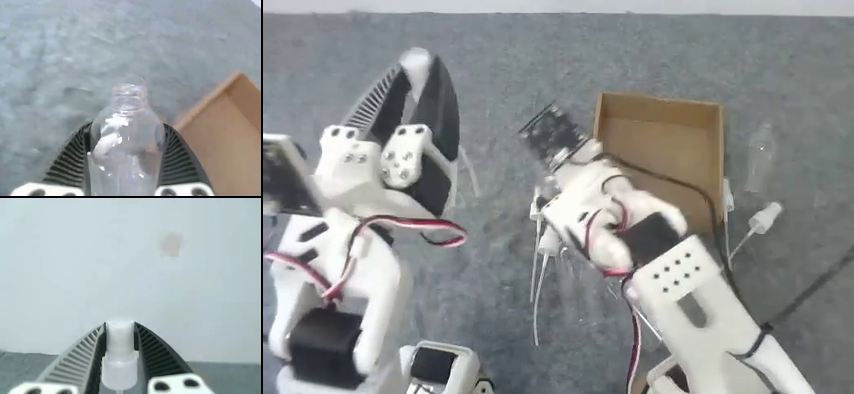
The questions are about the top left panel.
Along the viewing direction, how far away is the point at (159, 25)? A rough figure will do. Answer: 31 centimeters
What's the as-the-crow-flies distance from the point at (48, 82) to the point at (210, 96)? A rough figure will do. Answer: 20 centimeters
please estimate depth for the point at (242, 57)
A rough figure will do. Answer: 32 centimeters
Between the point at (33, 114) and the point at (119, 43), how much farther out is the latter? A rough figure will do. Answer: 5 centimeters
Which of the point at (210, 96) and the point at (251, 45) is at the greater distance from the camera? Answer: the point at (251, 45)
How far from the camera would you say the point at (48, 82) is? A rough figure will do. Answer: 25 centimeters
